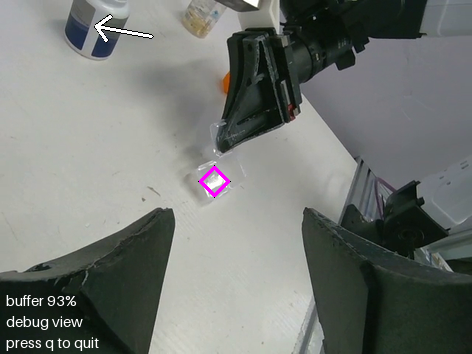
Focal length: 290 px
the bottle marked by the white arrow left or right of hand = Left.
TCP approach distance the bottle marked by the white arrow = 22 cm.
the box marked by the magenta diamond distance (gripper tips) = 20 cm.
